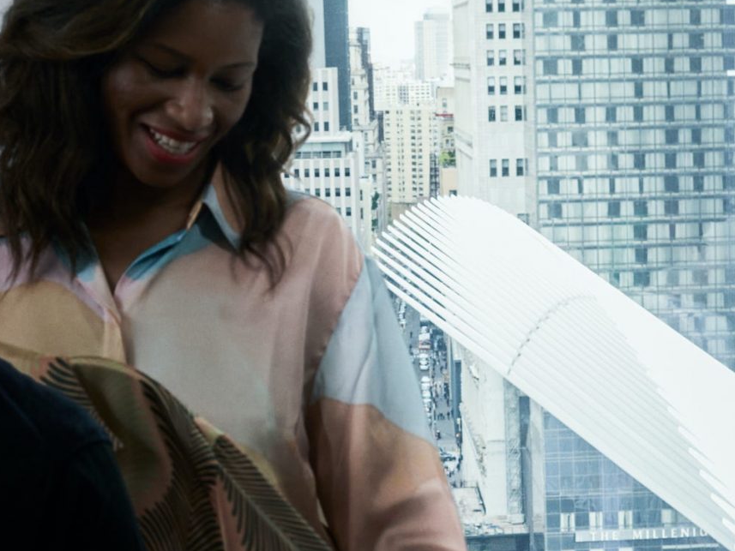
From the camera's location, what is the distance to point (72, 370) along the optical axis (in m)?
1.44

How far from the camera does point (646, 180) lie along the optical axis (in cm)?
250

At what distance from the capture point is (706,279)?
8.23ft

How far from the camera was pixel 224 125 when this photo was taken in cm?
165

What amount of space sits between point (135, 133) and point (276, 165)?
6.3 inches

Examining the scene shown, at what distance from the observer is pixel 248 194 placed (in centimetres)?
168

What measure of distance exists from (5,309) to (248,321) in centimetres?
24

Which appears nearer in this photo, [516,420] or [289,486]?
[289,486]

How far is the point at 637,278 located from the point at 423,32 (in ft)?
1.71

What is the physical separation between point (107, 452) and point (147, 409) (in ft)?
1.17

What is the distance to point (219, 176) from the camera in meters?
1.68

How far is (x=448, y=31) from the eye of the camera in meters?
2.47

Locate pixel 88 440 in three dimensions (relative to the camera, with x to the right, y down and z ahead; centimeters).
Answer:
(-18, 11, 105)

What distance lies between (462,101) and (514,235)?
227 mm

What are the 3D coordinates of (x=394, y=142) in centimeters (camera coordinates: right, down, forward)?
(5, -21, 249)

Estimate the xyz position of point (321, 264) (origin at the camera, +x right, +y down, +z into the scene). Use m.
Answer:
(-0.05, -0.01, 1.70)

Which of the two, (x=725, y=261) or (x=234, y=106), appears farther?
(x=725, y=261)

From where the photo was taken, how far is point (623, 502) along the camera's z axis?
253 cm

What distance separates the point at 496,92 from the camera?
2.48m

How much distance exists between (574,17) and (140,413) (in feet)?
4.21
